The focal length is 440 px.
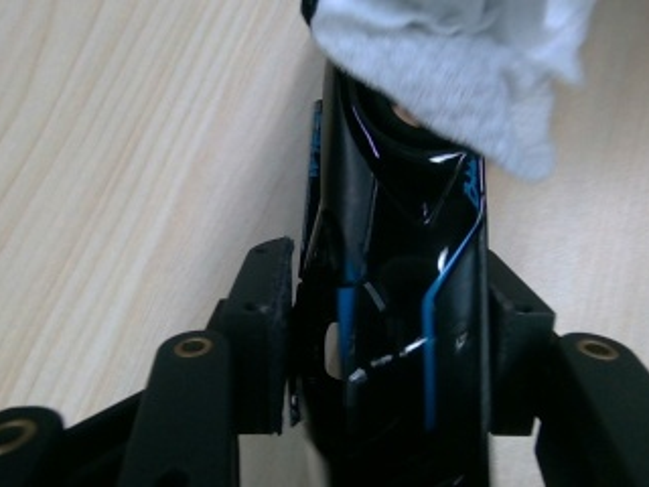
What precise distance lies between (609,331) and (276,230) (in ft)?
0.335

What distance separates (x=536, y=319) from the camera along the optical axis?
70 mm

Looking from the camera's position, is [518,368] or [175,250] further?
[175,250]

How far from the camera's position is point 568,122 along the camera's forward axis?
137 mm

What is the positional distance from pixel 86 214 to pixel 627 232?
17.4 cm

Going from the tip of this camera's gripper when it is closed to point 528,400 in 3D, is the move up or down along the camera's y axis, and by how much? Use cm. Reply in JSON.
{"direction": "down", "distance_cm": 1.9}

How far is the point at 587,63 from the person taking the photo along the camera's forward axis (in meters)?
0.141

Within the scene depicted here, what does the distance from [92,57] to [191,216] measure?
0.257 ft

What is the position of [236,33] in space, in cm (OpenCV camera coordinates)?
(-3.2, -7.7, 16.1)

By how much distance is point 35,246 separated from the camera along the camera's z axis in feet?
0.500

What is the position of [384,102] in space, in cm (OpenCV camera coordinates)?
(1.0, -2.3, 7.2)

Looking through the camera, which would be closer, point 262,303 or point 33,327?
point 262,303

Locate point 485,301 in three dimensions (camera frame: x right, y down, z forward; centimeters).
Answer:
(2.7, 1.0, 7.2)

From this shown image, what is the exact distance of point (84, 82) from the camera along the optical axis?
6.50 inches

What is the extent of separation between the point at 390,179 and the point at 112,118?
0.421 feet

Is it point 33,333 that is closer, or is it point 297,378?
point 297,378

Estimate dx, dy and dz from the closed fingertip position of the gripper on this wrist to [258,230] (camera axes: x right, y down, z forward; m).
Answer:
(-0.032, -0.012, 0.030)

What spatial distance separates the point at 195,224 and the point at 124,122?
4.9cm

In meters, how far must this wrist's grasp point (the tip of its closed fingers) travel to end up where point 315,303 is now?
0.036

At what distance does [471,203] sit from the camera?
0.072 metres

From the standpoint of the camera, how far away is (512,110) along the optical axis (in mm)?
61

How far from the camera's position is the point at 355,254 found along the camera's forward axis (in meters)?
0.074

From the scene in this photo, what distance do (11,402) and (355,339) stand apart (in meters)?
0.131

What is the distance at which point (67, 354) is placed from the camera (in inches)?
5.60

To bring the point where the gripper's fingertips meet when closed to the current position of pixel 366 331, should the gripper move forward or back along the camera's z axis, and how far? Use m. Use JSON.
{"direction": "back", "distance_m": 0.041}
